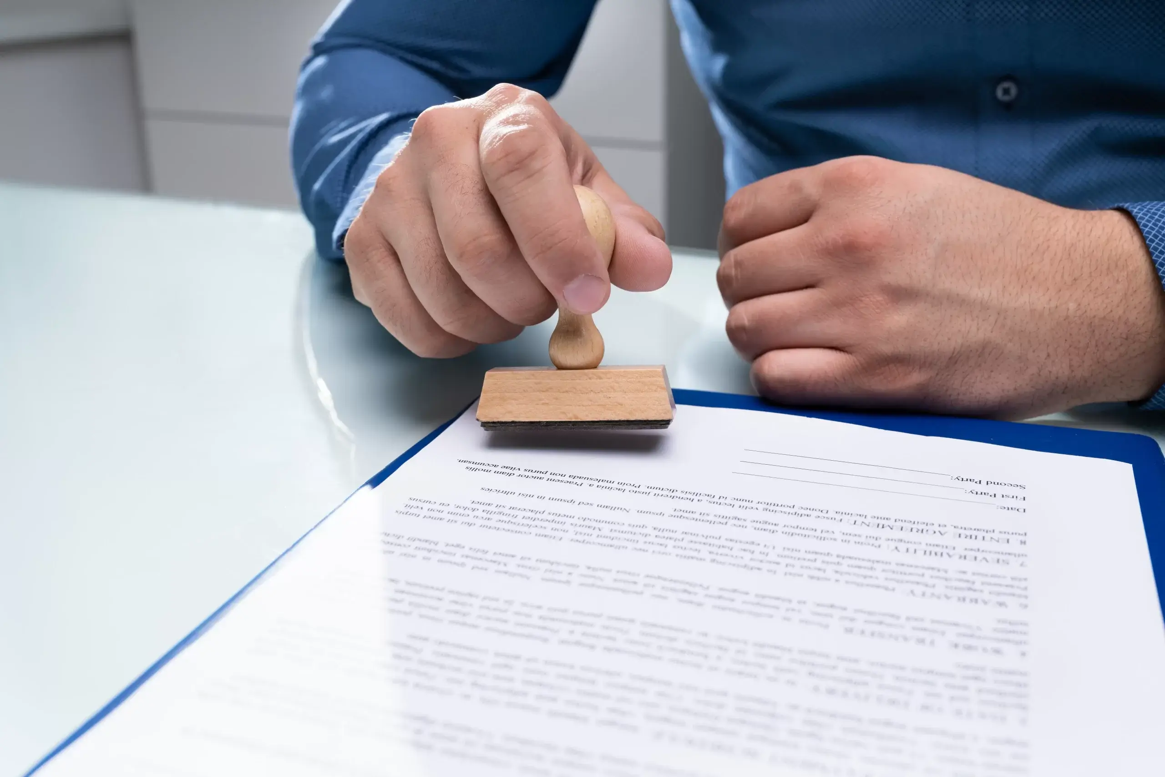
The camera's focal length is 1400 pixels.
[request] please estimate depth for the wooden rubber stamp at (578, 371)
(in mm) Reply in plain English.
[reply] The wooden rubber stamp at (578, 371) sits 486 mm from the camera.
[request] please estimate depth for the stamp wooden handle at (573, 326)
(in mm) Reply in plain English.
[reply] The stamp wooden handle at (573, 326) sits 496 mm from the camera.
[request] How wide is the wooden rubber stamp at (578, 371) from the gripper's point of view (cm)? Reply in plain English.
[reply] For the wooden rubber stamp at (578, 371), the width is 6.4 cm.
